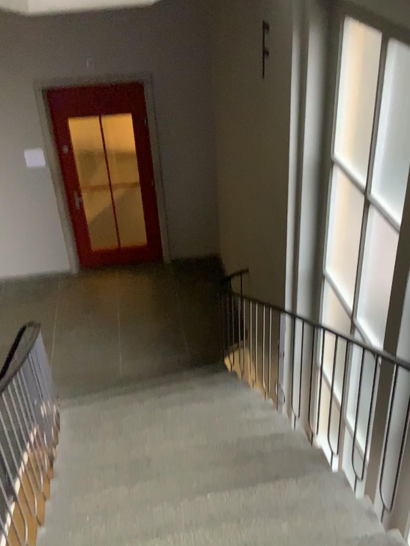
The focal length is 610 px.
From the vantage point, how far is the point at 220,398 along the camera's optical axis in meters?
4.75

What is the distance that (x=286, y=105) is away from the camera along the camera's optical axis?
412cm

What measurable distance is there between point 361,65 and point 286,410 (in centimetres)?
232

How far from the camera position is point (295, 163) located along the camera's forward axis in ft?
14.3

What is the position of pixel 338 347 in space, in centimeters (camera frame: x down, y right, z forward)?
(40, 71, 322)

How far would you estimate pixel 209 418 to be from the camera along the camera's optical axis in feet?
14.3

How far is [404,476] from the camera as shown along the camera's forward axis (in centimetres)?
280

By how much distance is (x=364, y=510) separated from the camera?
2.84 m

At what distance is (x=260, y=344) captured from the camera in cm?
477

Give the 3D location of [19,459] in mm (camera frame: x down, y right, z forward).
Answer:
(879, -874, 2897)

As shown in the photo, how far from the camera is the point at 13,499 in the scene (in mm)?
2699

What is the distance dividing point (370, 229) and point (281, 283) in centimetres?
140

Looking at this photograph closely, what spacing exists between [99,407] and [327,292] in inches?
76.4

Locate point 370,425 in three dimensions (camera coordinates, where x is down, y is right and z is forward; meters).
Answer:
(0.73, 0.80, 2.90)

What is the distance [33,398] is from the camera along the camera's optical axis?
3469 mm

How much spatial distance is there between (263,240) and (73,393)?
1944mm

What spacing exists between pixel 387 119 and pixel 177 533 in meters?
2.24
